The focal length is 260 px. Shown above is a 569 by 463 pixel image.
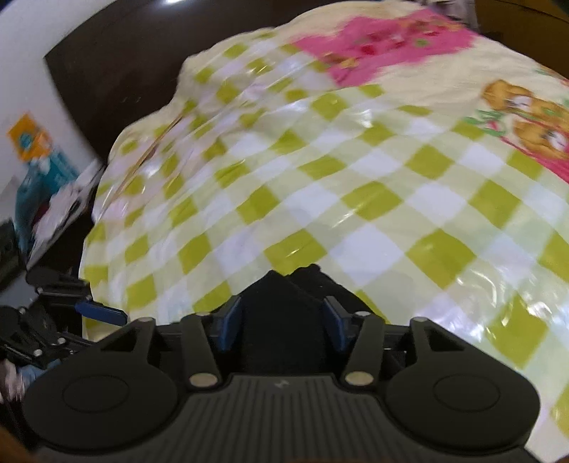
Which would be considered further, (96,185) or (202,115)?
(96,185)

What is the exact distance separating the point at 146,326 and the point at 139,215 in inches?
19.74

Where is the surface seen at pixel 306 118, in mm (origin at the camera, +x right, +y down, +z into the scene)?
(47, -222, 444)

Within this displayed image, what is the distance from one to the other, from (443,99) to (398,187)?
30.7 centimetres

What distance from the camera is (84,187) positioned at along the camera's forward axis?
768 mm

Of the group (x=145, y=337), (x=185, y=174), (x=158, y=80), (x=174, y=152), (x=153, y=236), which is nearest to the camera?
(x=145, y=337)

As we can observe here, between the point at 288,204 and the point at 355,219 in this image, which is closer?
the point at 355,219

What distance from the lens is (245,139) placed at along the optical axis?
0.481 metres

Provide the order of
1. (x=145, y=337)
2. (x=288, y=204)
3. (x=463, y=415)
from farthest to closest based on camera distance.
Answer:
(x=288, y=204)
(x=145, y=337)
(x=463, y=415)

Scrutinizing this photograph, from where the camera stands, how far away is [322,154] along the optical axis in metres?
0.400

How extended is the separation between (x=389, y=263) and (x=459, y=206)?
118mm

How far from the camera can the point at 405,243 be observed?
248 millimetres

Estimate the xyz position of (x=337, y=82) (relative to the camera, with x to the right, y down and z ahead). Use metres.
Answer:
(0.138, -0.382, 0.550)

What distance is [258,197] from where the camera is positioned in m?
0.377

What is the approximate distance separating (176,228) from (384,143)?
14.23 inches

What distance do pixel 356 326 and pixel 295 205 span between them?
26.2 centimetres

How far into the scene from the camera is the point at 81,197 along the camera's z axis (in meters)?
0.704

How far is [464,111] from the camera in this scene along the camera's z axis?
35.7cm

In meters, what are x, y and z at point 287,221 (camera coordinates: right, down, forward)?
(0.009, -0.024, 0.328)

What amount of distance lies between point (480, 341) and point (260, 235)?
27.1 cm

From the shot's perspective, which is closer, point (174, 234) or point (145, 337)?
point (145, 337)

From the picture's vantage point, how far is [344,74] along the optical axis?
55.0cm

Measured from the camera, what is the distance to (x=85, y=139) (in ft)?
2.343
